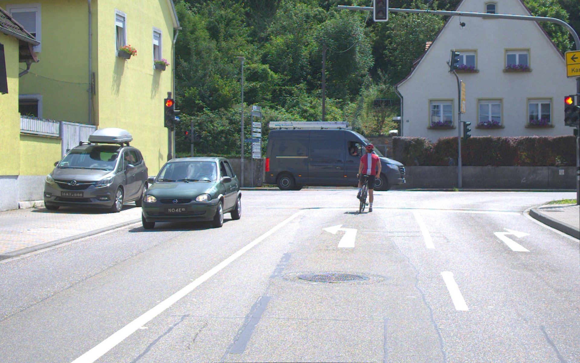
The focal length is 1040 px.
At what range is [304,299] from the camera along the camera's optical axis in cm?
1078

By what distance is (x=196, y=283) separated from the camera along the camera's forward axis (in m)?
12.0

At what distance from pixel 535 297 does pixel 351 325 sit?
2.84 m

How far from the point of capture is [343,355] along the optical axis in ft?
26.2

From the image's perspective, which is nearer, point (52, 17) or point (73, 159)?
point (73, 159)

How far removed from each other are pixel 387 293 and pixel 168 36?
89.0 ft

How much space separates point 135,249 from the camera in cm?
1622

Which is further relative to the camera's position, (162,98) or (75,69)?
(162,98)

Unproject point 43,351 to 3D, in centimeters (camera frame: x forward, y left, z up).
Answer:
(800, 189, -133)

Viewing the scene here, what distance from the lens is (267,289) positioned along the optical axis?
11.6m

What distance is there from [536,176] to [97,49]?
25.7m

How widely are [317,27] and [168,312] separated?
6701 centimetres

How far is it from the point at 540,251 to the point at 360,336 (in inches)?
327

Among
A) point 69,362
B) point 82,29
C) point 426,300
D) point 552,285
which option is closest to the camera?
point 69,362

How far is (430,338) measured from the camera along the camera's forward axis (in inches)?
347

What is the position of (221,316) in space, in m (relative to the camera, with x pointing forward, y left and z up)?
(9.75, 0.63, -1.29)

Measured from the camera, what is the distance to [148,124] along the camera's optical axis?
3464 centimetres

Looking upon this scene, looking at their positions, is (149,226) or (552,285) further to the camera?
(149,226)

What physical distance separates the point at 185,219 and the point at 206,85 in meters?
38.2

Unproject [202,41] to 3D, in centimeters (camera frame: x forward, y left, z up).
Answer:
(6445, 533, 844)

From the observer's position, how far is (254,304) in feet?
34.7

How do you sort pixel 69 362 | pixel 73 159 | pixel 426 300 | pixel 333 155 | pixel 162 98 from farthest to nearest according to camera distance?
1. pixel 333 155
2. pixel 162 98
3. pixel 73 159
4. pixel 426 300
5. pixel 69 362

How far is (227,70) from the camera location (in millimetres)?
59619
